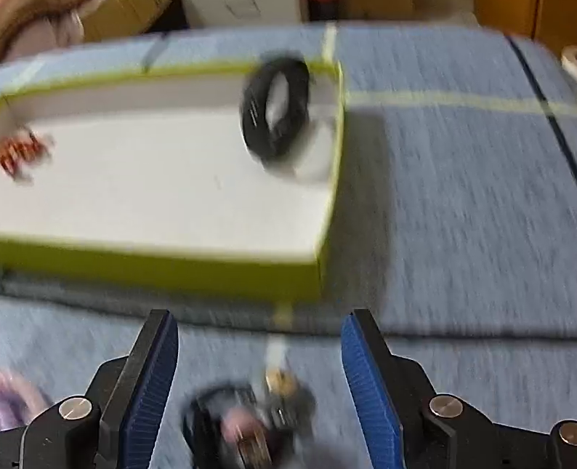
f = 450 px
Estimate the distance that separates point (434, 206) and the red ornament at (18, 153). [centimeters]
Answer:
27.4 cm.
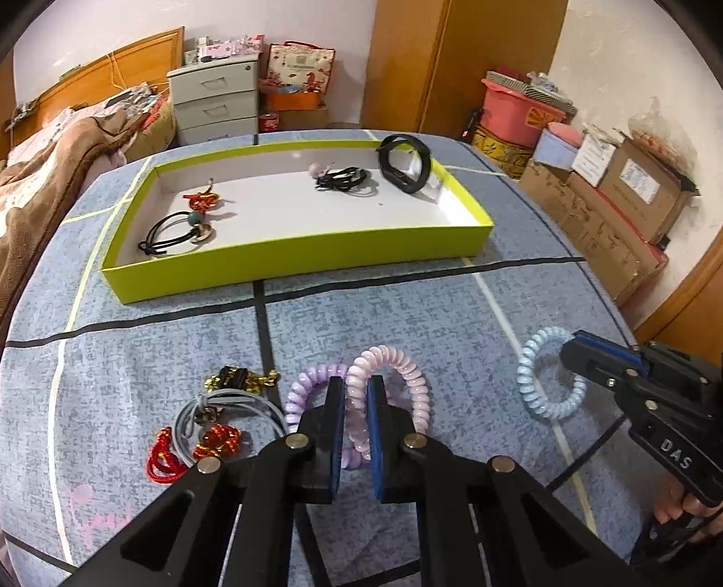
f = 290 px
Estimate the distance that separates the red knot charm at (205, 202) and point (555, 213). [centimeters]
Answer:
72.4 cm.
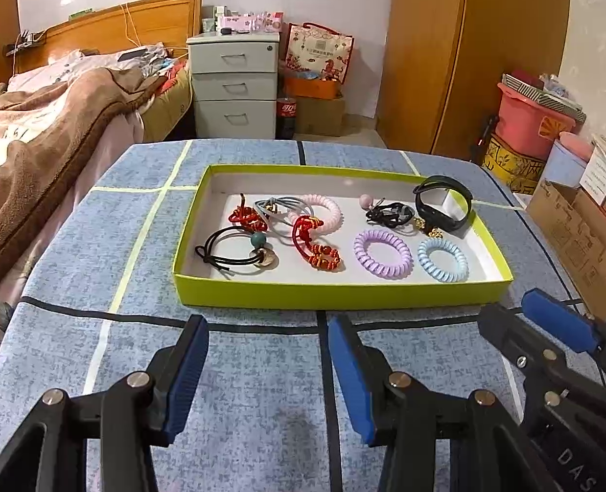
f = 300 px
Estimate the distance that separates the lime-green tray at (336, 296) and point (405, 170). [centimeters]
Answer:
25.1 cm.
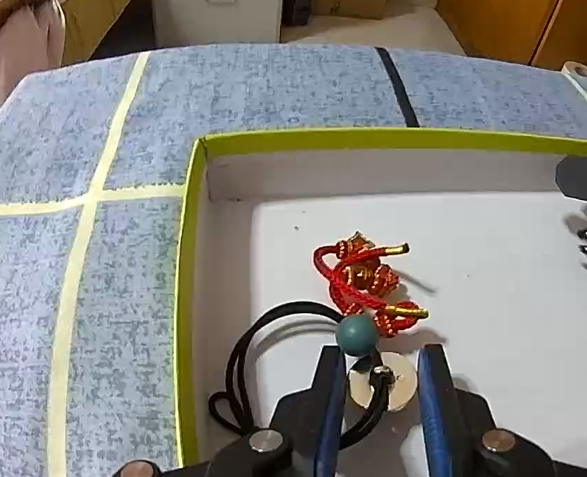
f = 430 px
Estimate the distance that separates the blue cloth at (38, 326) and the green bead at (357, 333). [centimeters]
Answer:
11.9 cm.
